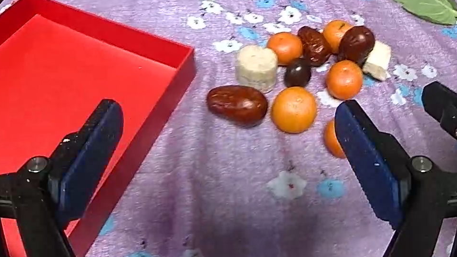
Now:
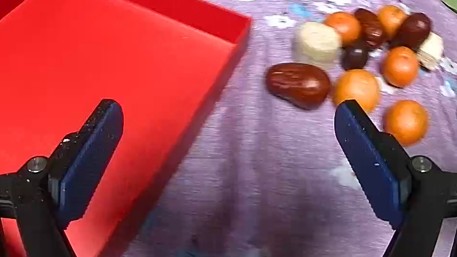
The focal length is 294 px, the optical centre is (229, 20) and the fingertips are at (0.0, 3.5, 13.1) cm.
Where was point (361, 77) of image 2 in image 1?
[296, 95]
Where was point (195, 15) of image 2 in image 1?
[146, 46]
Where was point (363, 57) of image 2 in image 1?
[304, 74]
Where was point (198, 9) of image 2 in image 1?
[148, 41]
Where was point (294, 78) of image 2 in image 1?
[231, 100]
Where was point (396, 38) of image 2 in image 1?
[341, 52]
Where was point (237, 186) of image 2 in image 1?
[178, 197]
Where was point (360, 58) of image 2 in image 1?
[299, 75]
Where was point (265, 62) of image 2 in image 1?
[209, 85]
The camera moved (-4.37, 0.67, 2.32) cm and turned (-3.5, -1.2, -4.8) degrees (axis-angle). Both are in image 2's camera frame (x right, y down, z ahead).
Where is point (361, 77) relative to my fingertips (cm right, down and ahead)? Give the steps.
Same point in image 1: (296, 95)
Lens distortion: too large to triangulate
Depth ≈ 18.7 cm
Right of the camera ≈ 9.2 cm
Down from the camera ≈ 4.0 cm
From the fingertips = (right, down, depth) − fingertips = (9.2, 4.0, 18.7) − (0.0, 3.5, 13.1) = (9.2, 0.5, 5.6) cm
Between the fingers? no
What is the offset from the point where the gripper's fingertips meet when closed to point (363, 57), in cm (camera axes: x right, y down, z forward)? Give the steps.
Same point in image 1: (304, 74)
Lens distortion: too large to triangulate
Depth ≈ 21.8 cm
Right of the camera ≈ 10.8 cm
Down from the camera ≈ 2.9 cm
From the fingertips = (right, down, depth) − fingertips = (10.8, 2.9, 21.8) − (0.0, 3.5, 13.1) = (10.8, -0.6, 8.7) cm
Between the fingers? no
